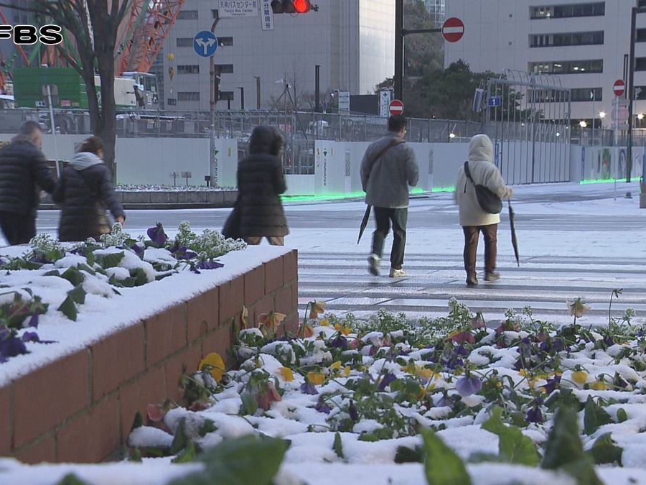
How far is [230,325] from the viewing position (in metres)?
4.08

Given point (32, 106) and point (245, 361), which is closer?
point (245, 361)

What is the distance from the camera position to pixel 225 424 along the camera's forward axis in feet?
9.38

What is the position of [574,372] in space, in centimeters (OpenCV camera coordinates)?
(97, 50, 369)

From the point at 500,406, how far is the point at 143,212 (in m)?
21.5

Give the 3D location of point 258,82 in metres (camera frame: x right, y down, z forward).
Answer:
(-4.99, -12.46, 75.73)

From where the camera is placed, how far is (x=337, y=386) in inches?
145

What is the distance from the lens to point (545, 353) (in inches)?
168

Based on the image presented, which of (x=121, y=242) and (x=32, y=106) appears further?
(x=32, y=106)

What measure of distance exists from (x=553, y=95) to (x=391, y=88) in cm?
2727

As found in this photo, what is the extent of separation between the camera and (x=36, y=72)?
134 ft

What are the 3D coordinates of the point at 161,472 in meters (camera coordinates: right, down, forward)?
(-0.22, 0.31, 1.34)

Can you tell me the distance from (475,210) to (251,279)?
6493mm

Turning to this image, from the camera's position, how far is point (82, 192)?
840cm

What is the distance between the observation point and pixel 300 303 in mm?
8885

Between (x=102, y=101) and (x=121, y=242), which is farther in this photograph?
(x=102, y=101)

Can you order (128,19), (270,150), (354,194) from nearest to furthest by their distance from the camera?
(270,150) → (354,194) → (128,19)

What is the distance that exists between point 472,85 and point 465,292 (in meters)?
58.0

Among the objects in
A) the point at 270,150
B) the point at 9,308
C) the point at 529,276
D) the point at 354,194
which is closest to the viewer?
the point at 9,308

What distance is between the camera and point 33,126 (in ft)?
29.3

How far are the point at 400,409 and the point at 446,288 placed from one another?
23.0ft

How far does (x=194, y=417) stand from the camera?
2.88 meters

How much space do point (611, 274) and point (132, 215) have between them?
13598mm
